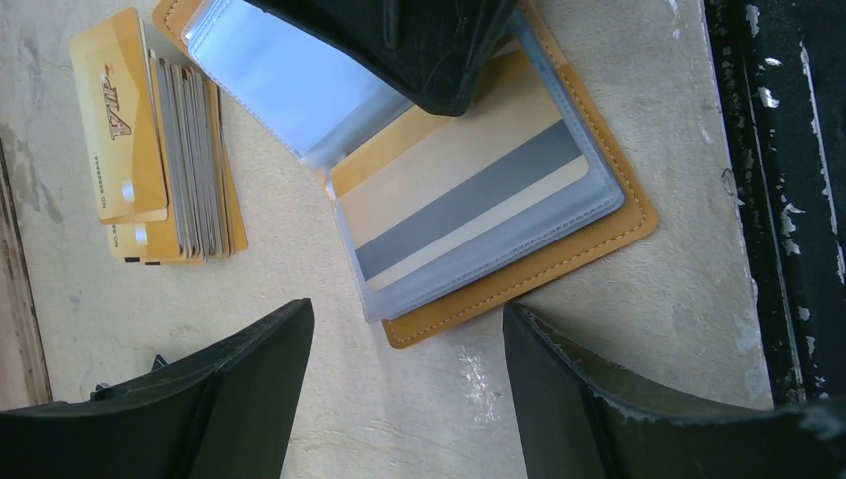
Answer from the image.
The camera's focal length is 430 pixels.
Quick one: depth of the orange leather-like bifold card holder at <609, 235>?
[a] 71 millimeters
[b] 131 millimeters
[b] 131 millimeters
Measure the sideways offset of the orange leather-like bifold card holder at <609, 235> from the jaws.
[a] right 63 millimeters
[b] left 63 millimeters
[a] right 63 millimeters
